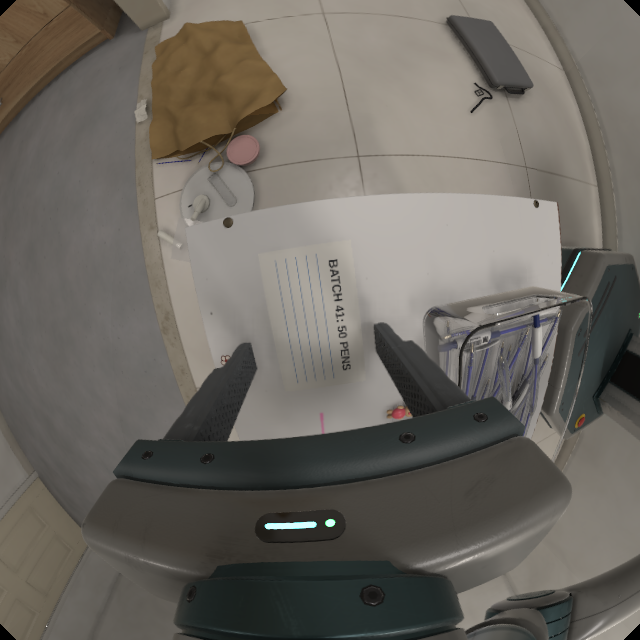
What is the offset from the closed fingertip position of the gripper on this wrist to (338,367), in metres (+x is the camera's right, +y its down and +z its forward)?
(0.021, 0.021, 0.029)

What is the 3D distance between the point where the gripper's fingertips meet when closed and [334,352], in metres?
0.03

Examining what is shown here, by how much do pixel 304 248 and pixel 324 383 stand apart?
121 millimetres

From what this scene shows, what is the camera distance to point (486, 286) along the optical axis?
22.0 centimetres

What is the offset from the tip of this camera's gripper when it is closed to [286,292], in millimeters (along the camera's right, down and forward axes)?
(-23, -44, 10)

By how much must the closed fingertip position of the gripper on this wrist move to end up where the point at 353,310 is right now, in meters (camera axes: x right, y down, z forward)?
(0.033, -0.029, 0.015)

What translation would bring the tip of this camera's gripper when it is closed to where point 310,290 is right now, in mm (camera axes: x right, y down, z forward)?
(-3, -46, 10)

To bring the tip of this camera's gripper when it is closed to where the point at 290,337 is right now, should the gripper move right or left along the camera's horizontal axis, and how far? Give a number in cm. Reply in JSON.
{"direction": "left", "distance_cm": 2.1}

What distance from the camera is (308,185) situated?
21.83 inches

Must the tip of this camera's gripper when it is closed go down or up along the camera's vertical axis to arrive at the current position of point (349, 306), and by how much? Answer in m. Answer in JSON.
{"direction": "up", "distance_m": 0.033}

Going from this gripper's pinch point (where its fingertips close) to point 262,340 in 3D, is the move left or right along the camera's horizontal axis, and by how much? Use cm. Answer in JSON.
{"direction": "left", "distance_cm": 4.6}

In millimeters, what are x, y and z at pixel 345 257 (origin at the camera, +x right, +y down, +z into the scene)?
(21, -51, 210)

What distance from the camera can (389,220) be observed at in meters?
0.20

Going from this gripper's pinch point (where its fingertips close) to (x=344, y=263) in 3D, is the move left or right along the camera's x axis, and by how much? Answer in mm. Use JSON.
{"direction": "right", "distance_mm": 25}

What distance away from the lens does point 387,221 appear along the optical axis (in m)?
0.20

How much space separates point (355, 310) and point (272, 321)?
0.07 metres

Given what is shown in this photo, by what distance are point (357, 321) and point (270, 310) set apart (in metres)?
0.07

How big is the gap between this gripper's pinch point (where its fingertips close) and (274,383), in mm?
63

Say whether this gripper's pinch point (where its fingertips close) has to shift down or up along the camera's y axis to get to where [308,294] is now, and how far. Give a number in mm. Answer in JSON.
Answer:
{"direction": "up", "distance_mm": 42}

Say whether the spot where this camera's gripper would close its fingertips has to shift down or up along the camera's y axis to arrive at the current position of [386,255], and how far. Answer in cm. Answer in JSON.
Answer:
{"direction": "up", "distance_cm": 7.5}
